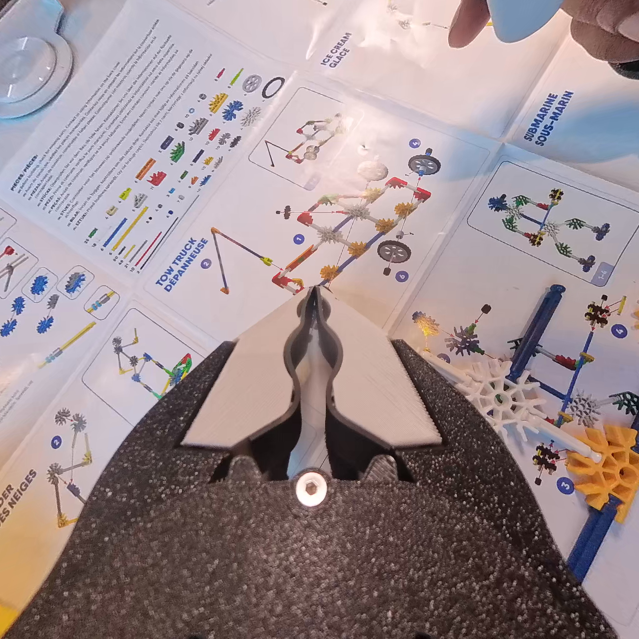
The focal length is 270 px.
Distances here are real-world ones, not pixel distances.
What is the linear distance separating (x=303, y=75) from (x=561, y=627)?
0.26 m

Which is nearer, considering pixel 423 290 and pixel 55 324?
pixel 423 290

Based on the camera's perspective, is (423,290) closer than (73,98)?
Yes

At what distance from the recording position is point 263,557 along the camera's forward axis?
43mm

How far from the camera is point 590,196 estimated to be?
0.14 metres

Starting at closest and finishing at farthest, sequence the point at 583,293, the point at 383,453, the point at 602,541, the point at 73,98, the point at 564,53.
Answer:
the point at 383,453, the point at 602,541, the point at 583,293, the point at 564,53, the point at 73,98

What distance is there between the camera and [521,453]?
124mm

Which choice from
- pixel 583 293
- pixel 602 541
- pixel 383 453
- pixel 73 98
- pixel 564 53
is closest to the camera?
pixel 383 453

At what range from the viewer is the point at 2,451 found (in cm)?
15.4

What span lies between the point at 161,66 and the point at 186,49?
0.89 inches

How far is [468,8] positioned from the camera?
12.5 cm

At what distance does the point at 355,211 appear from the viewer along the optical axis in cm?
16.1

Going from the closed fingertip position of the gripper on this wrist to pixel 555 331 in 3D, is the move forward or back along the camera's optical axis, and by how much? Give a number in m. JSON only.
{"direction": "back", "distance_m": 0.019}

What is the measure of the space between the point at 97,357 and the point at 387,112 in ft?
0.77

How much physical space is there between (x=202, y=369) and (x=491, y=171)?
7.23 inches

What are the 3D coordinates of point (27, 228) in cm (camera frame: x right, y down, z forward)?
(-20.3, -6.3, 18.6)

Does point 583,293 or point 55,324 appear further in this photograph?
point 55,324

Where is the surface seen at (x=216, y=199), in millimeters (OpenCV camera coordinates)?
(-67, -78, 175)

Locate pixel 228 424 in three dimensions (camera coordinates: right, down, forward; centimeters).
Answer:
(-2.3, 2.7, 6.8)

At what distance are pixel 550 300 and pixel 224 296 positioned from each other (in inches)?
6.80

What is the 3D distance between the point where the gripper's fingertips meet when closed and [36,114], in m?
0.27

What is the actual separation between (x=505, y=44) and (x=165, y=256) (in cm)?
25.4

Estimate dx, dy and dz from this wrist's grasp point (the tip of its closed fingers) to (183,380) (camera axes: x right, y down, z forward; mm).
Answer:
(-41, 33, -72)

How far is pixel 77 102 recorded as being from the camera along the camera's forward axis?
200 millimetres

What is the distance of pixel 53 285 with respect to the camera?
6.85 inches

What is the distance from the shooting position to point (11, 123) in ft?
0.69

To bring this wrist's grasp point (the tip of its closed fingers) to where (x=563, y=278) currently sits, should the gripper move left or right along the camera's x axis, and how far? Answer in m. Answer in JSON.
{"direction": "right", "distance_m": 0.126}
